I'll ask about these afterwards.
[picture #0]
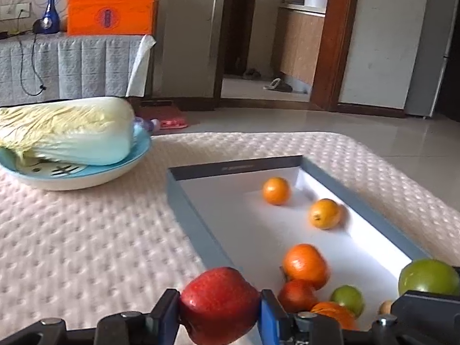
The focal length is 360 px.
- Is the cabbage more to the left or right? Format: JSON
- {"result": "left"}
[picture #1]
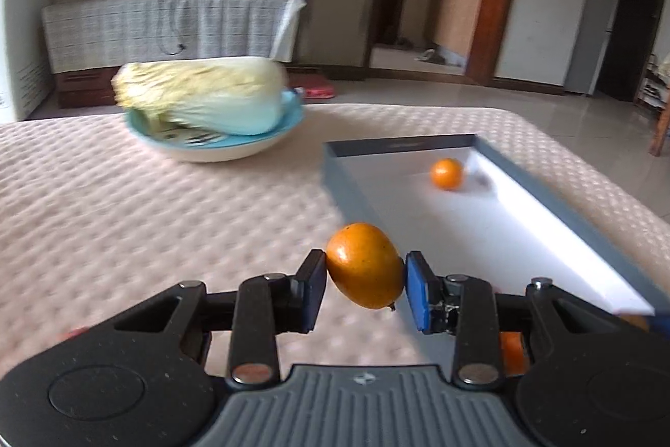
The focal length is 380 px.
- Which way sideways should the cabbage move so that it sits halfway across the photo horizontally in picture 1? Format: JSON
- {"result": "right"}
